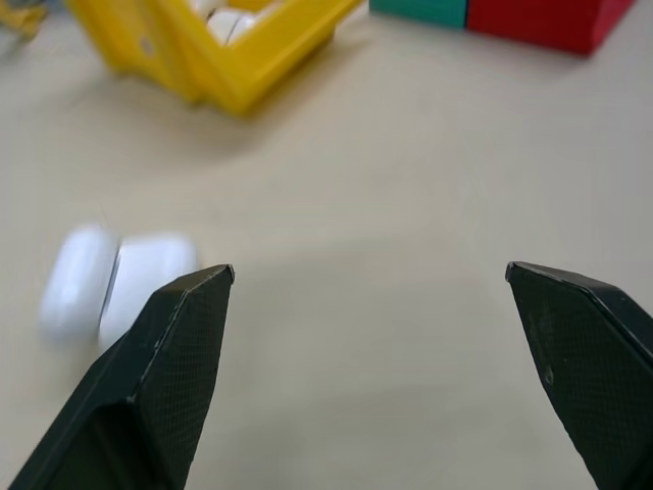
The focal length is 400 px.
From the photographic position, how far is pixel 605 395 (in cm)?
6.6

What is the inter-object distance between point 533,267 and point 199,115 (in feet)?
0.751

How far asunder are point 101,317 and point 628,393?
0.148m

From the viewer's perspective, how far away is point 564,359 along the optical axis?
0.077 metres

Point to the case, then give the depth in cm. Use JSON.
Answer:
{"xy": [112, 281], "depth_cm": 14.8}

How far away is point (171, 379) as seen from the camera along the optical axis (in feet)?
0.214

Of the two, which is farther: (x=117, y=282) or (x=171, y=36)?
(x=171, y=36)

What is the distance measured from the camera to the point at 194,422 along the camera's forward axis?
0.073m

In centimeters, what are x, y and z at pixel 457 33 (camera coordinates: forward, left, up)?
(27.1, -9.5, 14.7)

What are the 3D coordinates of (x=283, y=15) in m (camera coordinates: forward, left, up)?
(0.221, 0.020, 0.129)

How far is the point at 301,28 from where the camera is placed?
23.1 centimetres

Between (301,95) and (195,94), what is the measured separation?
6.6 centimetres

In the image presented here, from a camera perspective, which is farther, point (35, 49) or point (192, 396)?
point (35, 49)

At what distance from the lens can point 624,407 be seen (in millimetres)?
62

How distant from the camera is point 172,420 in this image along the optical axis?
2.57 inches

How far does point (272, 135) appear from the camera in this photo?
0.238m

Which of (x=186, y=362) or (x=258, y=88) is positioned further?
(x=258, y=88)
